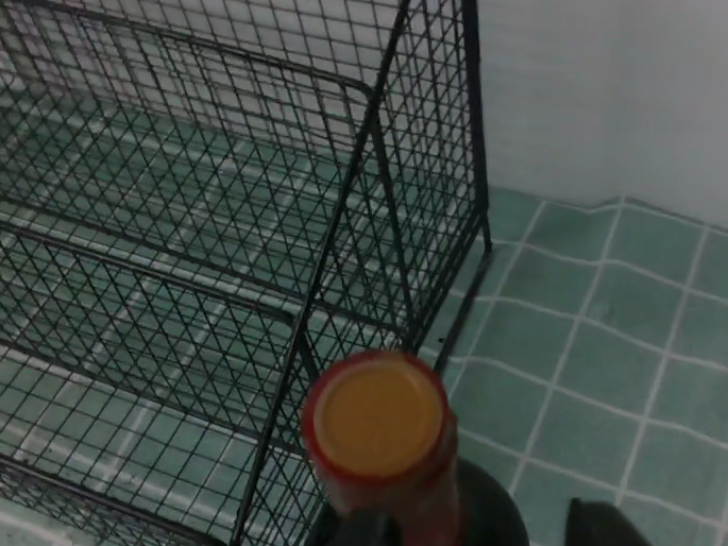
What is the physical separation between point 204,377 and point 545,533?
18.9 centimetres

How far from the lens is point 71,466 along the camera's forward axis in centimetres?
47.9

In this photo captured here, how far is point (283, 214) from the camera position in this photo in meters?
0.567

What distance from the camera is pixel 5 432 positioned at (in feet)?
1.631

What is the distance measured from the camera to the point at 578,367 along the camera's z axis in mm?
487

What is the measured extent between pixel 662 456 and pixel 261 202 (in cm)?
27.1

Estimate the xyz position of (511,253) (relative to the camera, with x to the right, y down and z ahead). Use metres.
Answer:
(0.083, -0.011, 0.536)

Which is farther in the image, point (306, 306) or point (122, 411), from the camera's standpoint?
point (122, 411)

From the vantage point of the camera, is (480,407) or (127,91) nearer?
(480,407)

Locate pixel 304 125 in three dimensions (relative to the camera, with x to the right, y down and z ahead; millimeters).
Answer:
(-35, -88, 584)

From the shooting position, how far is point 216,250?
1.835 ft

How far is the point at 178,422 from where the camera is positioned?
0.486m

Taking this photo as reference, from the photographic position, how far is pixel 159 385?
494 mm

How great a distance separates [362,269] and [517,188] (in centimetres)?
11.2

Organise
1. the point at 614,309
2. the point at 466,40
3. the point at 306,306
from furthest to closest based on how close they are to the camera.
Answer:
the point at 614,309, the point at 466,40, the point at 306,306

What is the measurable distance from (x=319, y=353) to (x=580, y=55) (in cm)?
19.8

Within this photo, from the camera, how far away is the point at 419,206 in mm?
546

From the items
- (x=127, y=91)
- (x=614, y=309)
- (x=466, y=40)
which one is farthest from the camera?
(x=127, y=91)

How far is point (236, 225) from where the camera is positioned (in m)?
0.550

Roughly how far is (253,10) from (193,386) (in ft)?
0.672

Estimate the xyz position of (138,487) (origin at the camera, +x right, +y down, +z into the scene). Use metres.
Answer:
(-0.107, 0.102, 0.465)

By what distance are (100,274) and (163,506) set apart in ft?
0.512

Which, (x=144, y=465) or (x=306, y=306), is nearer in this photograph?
(x=306, y=306)
